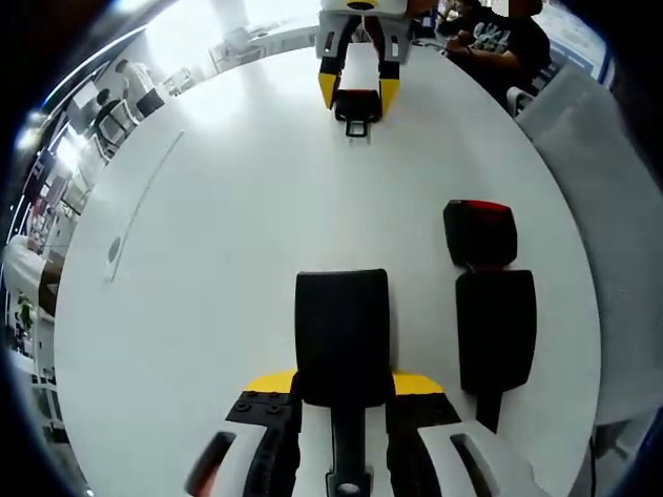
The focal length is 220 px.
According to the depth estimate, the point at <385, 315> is 9.8 cm from the camera.
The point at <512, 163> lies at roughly 16.9 cm from the camera.
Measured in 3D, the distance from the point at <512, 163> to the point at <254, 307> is 28.3 cm.
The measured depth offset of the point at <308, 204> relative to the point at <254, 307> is 2.9 cm.
